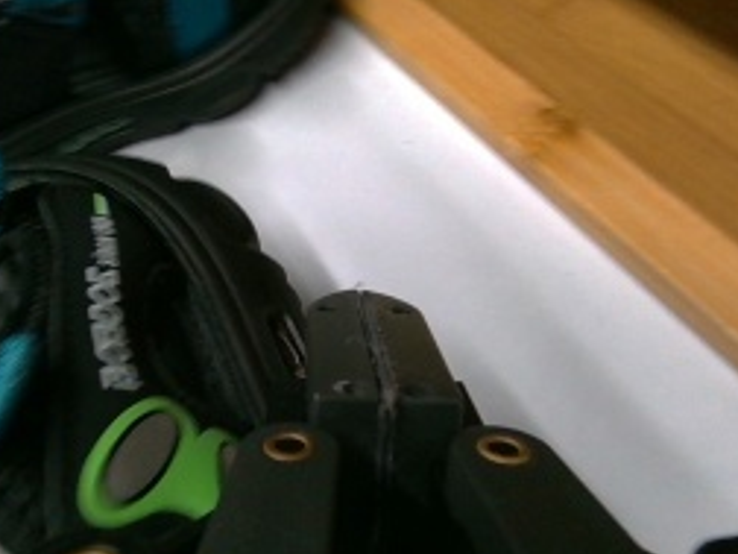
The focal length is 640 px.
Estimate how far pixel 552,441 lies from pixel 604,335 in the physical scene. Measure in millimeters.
Approximately 32 mm.

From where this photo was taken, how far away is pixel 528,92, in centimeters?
Approximately 20.3 cm.

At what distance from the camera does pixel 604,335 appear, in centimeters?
Approximately 16.8 cm.

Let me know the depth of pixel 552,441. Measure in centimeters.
Approximately 15.6 cm.

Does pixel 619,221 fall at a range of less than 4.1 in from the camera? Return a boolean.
False

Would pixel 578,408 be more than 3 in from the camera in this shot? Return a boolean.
True

